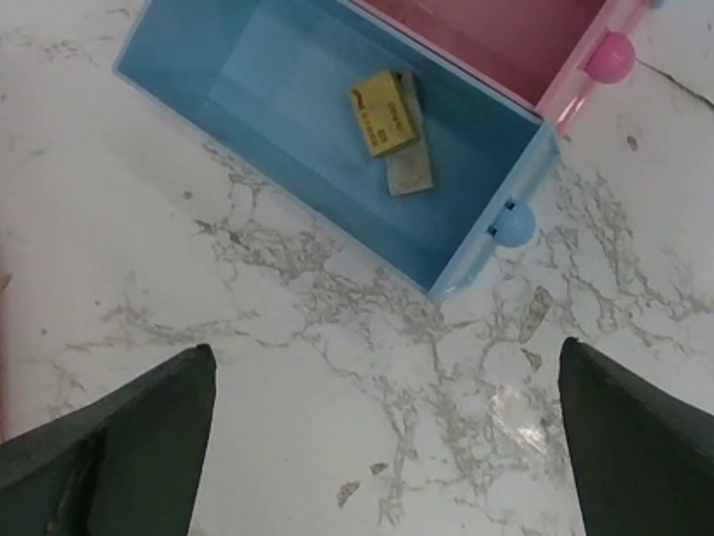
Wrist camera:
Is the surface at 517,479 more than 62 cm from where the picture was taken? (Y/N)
N.
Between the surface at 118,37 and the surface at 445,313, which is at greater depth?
surface at 118,37
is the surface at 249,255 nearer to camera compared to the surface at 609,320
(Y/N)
N.
